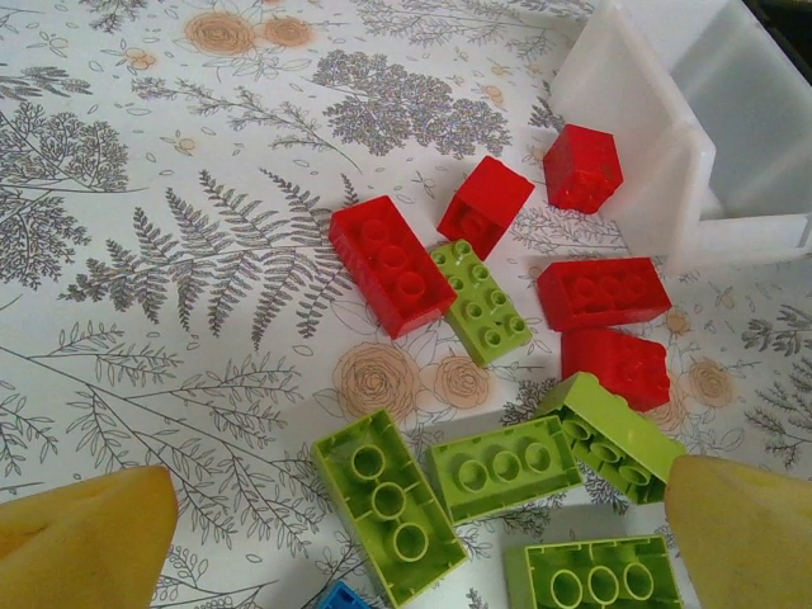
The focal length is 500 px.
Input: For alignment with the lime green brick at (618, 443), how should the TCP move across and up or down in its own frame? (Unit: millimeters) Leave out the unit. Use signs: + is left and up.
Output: [-85, -70]
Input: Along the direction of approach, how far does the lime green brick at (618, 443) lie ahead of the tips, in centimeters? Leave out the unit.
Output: 9.1
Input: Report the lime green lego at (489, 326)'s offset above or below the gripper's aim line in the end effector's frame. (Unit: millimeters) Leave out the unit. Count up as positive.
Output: -43
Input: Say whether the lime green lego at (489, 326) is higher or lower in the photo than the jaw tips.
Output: higher
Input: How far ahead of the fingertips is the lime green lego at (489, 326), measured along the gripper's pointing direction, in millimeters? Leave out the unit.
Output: 143
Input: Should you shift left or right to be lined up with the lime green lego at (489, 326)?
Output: right
